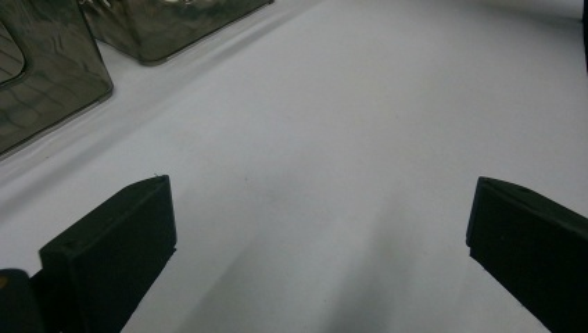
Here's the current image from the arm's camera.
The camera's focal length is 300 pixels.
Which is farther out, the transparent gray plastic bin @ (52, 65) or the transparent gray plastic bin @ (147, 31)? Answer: The transparent gray plastic bin @ (147, 31) is the farther one.
